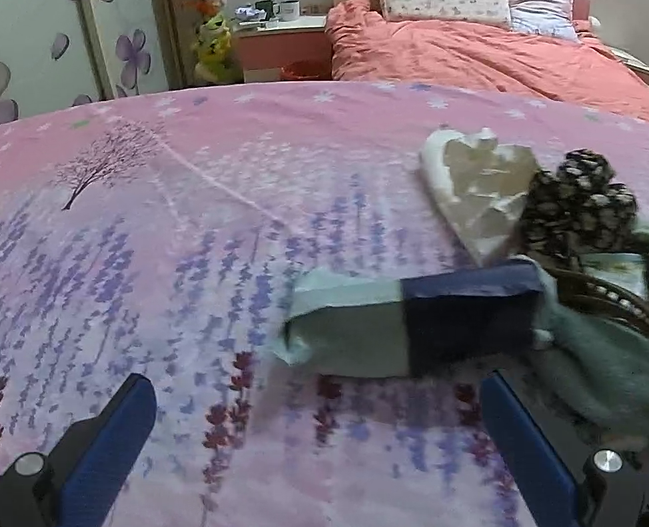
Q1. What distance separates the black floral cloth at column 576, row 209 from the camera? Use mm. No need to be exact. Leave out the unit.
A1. 194

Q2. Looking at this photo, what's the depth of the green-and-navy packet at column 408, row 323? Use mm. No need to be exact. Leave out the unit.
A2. 155

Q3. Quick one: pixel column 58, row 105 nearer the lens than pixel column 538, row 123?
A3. no

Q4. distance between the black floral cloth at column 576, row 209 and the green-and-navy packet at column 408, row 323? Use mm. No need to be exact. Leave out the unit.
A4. 125

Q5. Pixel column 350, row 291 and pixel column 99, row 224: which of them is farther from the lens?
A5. pixel column 99, row 224

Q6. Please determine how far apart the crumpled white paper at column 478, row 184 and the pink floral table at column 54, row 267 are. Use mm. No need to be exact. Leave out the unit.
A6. 258

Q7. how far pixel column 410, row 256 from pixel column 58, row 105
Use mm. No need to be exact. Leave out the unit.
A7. 1337

